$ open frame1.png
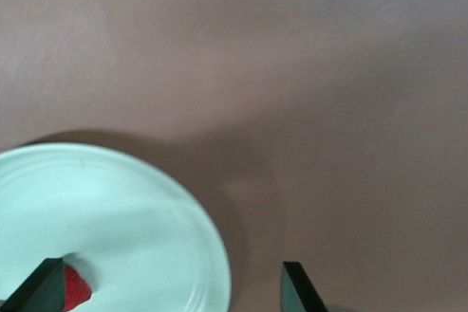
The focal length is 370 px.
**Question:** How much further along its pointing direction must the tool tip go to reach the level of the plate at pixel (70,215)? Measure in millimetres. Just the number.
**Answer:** 76

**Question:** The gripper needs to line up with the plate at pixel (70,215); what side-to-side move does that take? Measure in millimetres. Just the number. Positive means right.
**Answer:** -72

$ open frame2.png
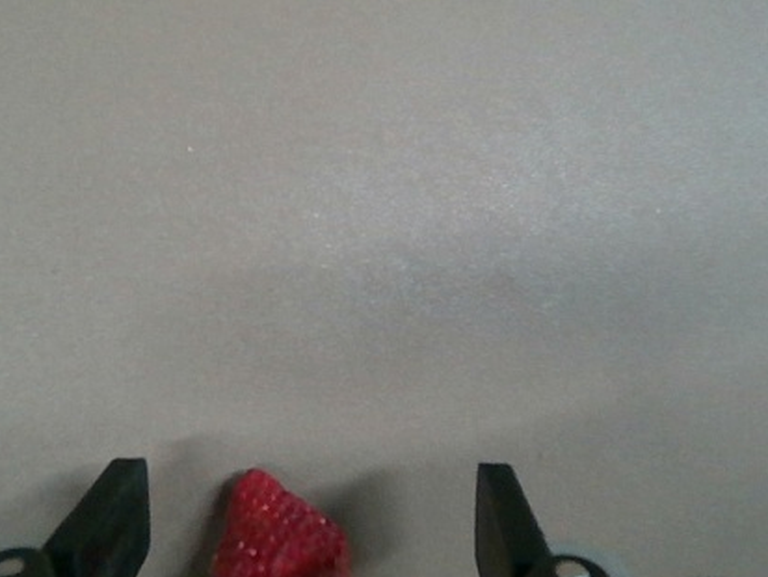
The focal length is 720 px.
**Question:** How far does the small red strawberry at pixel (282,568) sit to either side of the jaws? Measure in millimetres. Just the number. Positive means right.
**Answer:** -5

